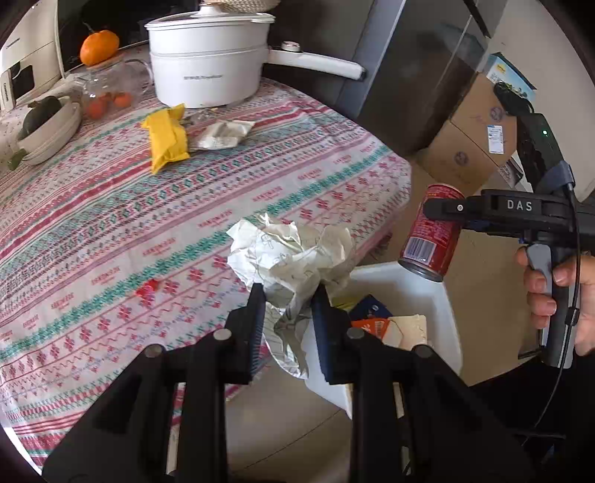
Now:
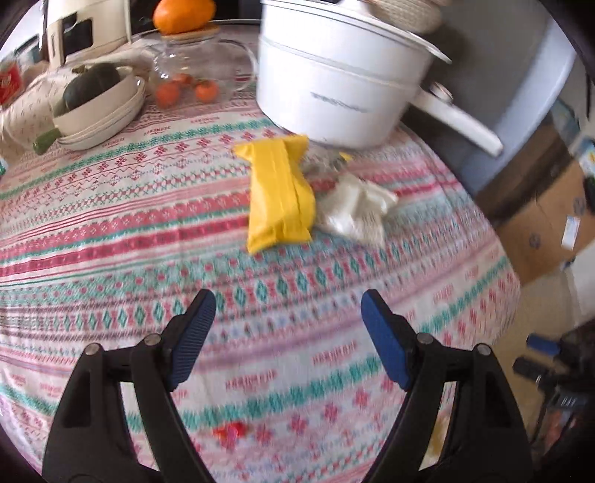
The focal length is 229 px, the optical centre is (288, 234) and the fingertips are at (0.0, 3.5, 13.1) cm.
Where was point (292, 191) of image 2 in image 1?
[171, 132]
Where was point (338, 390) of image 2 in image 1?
[222, 244]
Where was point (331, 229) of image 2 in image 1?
[201, 148]
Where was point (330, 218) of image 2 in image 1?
[200, 142]
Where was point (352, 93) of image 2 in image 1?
[209, 67]
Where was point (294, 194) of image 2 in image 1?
[173, 133]
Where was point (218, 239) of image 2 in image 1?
[136, 176]
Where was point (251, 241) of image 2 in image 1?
[153, 168]
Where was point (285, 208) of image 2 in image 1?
[168, 142]
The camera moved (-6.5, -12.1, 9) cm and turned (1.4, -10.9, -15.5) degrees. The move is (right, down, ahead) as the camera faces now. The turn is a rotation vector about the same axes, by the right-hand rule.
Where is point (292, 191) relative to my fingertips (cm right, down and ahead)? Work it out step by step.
Same point in image 1: (171, 132)
Lens distortion: too large to triangulate
Estimated depth ≈ 18.2 cm
Right of the camera = (x − centre x) × depth / focal length = (292 − 288) × 18.2 / 229 = 0.3 cm
Down from the camera = (y − centre y) × depth / focal length = (191 − 234) × 18.2 / 229 = -3.4 cm
From the fingertips = (right, down, depth) − fingertips = (0.3, -3.4, 18.2) − (0.0, 3.5, 13.1) = (0.3, -6.9, 5.1) cm
Between the fingers? no
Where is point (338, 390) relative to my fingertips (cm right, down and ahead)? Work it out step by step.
Same point in image 1: (222, 244)
Lens distortion: too large to triangulate
Estimated depth ≈ 14.8 cm
Right of the camera ≈ 4.0 cm
Down from the camera ≈ 12.4 cm
From the fingertips = (right, down, depth) − fingertips = (4.0, 12.4, 14.8) − (0.0, 3.5, 13.1) = (4.0, 8.9, 1.7) cm
Between the fingers? no
